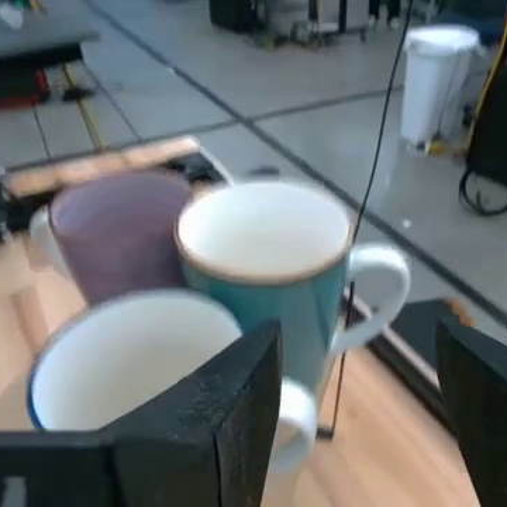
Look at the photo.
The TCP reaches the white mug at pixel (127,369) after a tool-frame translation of 9.3 centimeters left, 5.8 centimeters down and 7.0 centimeters forward.
